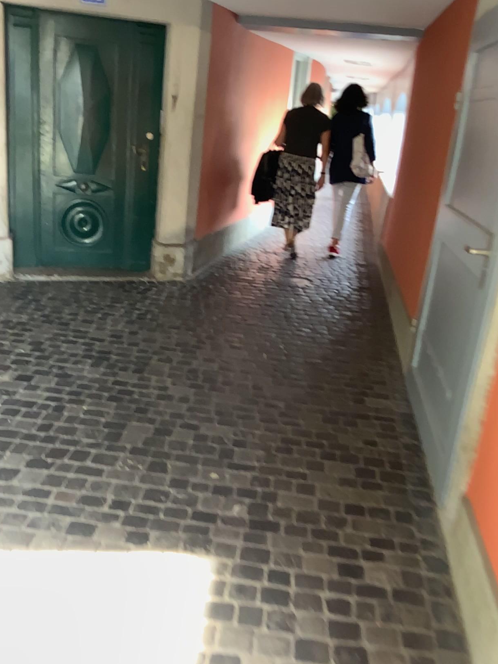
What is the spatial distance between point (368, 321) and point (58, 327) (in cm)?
214

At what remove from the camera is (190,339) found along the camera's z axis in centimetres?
410

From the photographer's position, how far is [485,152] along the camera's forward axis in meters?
2.65

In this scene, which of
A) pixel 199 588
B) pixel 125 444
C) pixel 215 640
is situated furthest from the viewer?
pixel 125 444

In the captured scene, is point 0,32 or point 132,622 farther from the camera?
point 0,32

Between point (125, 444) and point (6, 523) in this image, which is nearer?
point (6, 523)

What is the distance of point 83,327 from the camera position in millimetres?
4140

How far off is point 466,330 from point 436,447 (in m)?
0.54

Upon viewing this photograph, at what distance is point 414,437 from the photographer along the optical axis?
3109mm

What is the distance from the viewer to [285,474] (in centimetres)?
274

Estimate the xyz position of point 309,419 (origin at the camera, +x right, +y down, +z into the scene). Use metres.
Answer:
(0.31, 0.44, 3.24)

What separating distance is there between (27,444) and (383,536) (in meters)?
1.51

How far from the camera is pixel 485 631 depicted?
6.33 ft

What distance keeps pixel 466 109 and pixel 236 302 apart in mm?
2208

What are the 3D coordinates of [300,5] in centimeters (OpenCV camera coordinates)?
(36, -226, 451)

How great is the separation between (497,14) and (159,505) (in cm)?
242

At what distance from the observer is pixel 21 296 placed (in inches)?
182

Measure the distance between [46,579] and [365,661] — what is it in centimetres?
99

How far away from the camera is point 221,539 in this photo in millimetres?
2281

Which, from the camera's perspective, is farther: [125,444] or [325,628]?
[125,444]

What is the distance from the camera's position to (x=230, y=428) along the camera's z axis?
10.1ft

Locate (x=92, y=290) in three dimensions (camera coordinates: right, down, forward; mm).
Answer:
(-1180, -311, 4897)

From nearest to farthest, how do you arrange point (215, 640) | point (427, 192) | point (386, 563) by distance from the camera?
point (215, 640) → point (386, 563) → point (427, 192)
